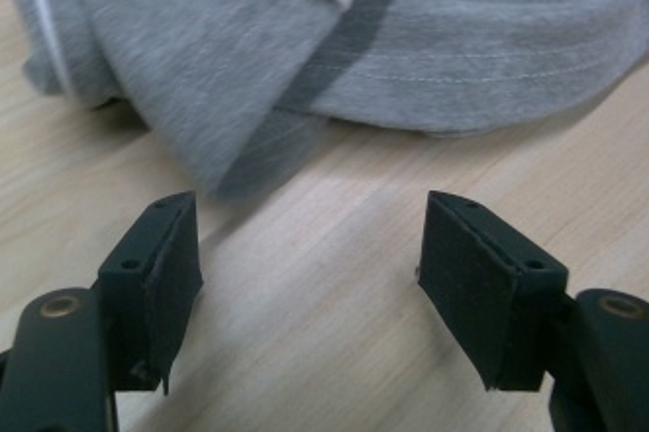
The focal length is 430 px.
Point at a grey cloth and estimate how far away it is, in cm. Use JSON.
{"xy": [471, 46], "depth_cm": 12.2}
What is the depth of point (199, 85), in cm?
10.5
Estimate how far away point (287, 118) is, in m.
0.127
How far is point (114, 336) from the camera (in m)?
0.067
